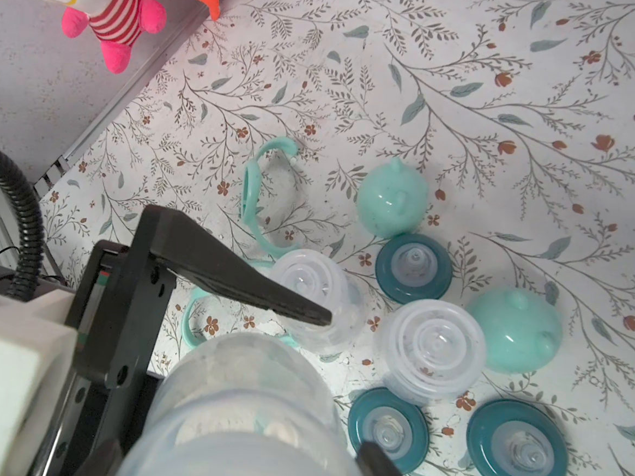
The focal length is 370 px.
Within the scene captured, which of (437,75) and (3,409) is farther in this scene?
(437,75)

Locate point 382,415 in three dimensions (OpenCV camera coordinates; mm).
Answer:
(54, 146, 334)

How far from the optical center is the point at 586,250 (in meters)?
0.379

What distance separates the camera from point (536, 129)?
1.379 feet

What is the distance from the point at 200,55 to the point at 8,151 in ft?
1.162

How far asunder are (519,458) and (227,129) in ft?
1.436

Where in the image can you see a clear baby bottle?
(241, 446)

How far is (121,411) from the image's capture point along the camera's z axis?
0.148m

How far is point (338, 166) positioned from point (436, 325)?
0.801 ft

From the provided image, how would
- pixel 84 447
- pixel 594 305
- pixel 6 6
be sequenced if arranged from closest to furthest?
pixel 84 447 → pixel 594 305 → pixel 6 6

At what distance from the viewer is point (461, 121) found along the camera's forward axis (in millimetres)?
435

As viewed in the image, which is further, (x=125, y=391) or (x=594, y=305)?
(x=594, y=305)

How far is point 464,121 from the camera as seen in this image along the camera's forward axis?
17.12 inches

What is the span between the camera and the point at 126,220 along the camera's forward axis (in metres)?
0.470

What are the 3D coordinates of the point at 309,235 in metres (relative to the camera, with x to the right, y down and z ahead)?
(-0.013, -0.002, 0.422)

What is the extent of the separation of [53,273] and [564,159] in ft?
2.032

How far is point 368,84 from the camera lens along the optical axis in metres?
0.469

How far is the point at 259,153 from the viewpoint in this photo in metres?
0.428
